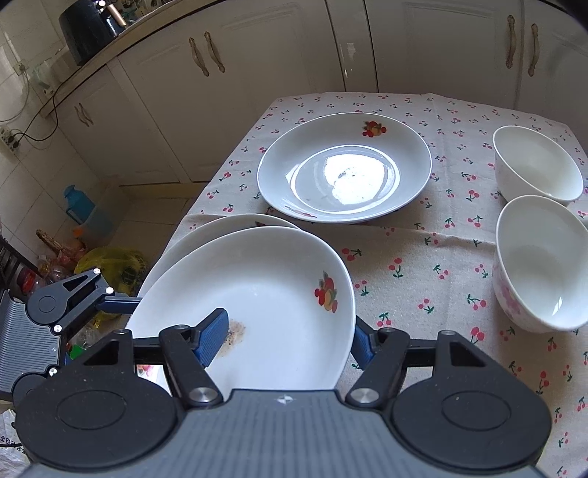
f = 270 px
<question>I need to know: is the point at (398, 131) over 600 millimetres from the camera?</question>
<answer>nope</answer>
<question>Let me know the depth of the point at (223, 187). [millimeters]</question>
<answer>343 millimetres</answer>
<question>Quick one: depth of the point at (470, 213), in millimeters?</question>
<answer>218 millimetres</answer>
<question>I want the one farther from the camera, the point at (132, 52) or the point at (183, 455).</question>
<answer>the point at (132, 52)</answer>
